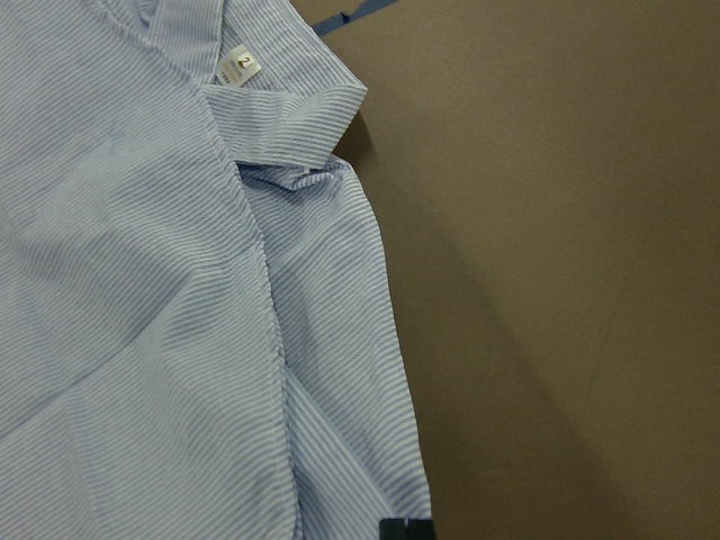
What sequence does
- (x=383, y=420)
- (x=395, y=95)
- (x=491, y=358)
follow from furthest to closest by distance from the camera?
(x=395, y=95)
(x=491, y=358)
(x=383, y=420)

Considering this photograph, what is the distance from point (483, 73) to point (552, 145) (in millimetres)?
55

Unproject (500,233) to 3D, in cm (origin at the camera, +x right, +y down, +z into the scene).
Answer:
(6.6, -1.6, 24.6)

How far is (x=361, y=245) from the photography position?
24.9 cm

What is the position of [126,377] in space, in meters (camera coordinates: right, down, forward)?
(-0.115, 0.053, 0.255)

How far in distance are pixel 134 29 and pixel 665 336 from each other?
1.045 ft

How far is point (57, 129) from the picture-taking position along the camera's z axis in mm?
292

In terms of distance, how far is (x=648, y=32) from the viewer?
0.262 metres

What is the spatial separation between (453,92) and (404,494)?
0.197m

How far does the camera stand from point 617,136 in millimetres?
250

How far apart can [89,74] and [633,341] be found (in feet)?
1.025

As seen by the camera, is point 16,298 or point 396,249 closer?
point 396,249

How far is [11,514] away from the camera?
24.6cm

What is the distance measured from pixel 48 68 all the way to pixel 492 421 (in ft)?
1.008

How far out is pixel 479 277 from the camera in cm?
24.2

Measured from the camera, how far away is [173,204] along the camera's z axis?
0.857 feet

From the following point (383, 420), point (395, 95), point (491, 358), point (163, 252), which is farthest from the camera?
point (395, 95)

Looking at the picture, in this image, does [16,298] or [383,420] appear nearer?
[383,420]

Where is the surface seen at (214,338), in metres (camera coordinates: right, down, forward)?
(-0.068, 0.032, 0.241)

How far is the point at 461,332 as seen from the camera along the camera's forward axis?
0.773ft

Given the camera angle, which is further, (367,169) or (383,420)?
(367,169)

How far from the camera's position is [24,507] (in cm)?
24.6

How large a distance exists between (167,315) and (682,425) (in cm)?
22.9
